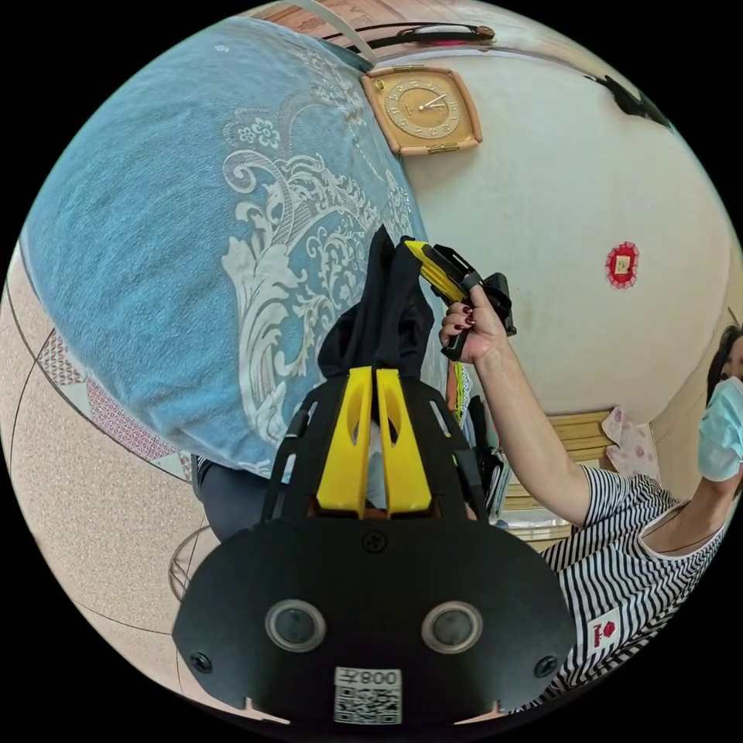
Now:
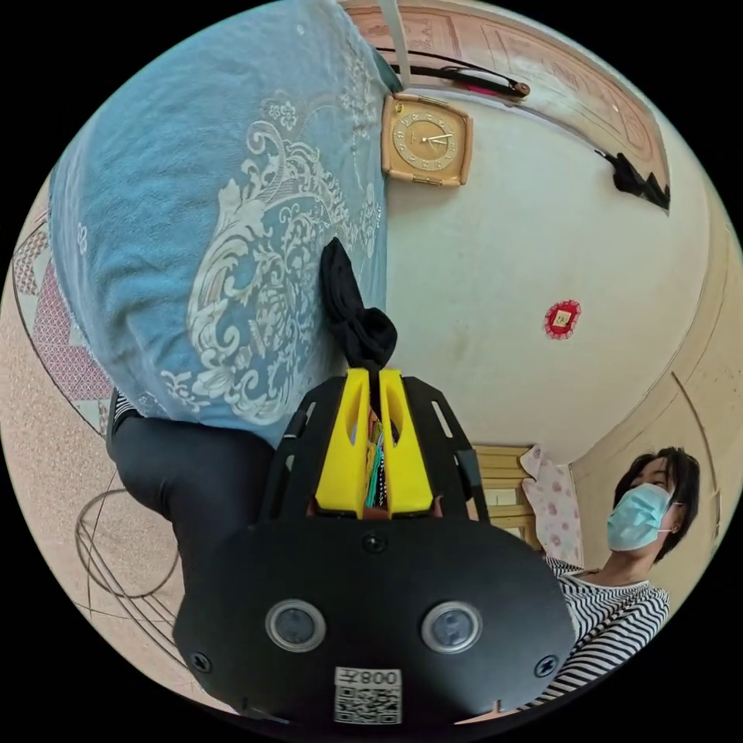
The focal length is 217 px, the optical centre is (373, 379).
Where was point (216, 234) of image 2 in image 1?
[242, 315]
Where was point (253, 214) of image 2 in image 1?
[276, 265]
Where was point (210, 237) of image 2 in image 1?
[237, 323]
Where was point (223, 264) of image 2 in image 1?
[264, 344]
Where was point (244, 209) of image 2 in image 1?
[264, 264]
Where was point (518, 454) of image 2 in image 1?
[600, 420]
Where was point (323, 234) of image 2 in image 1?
[361, 246]
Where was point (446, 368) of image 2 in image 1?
[515, 340]
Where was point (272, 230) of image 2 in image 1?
[305, 271]
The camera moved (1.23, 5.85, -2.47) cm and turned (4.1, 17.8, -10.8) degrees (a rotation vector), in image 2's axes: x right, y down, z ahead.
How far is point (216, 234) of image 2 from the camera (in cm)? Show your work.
Match in image 1: (242, 315)
Lens distortion: too large to triangulate
Estimated depth ≈ 11.5 cm
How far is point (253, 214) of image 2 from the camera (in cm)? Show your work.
Match in image 1: (276, 265)
Lens distortion: too large to triangulate
Estimated depth ≈ 14.9 cm
